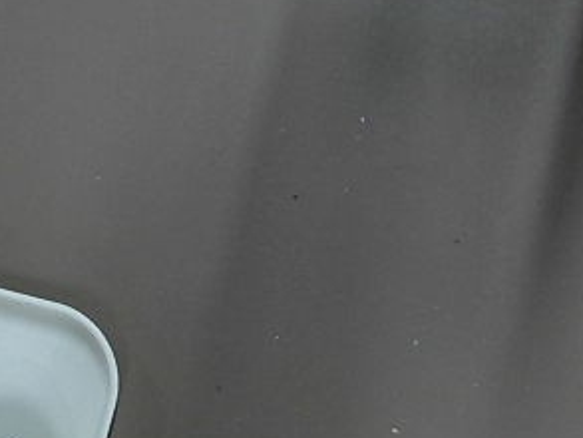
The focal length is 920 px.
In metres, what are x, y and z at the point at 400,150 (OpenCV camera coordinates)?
(0.046, -0.029, 0.393)

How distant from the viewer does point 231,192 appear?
0.394 m

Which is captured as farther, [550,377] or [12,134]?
[12,134]

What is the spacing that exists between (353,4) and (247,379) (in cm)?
16.7

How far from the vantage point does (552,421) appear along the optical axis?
372mm

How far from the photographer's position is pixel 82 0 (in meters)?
0.412

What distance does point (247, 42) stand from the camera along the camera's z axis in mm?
405

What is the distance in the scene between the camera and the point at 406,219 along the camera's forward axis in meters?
0.388

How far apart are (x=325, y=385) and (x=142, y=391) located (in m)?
0.077

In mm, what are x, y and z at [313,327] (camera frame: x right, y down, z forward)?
(9, 45, 383)

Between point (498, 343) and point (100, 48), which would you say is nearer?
point (498, 343)

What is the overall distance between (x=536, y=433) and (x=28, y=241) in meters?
0.228

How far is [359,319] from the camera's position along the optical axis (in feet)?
1.256

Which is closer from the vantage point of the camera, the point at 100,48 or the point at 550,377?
the point at 550,377

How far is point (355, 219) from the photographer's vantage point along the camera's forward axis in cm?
39.0

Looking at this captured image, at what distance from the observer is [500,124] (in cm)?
39.3

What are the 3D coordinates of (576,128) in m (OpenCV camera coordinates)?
(0.118, -0.037, 0.391)

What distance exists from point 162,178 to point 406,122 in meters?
0.107

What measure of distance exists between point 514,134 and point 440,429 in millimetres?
126

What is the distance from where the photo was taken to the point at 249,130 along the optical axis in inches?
15.68

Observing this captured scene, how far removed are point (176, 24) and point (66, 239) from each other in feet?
0.347
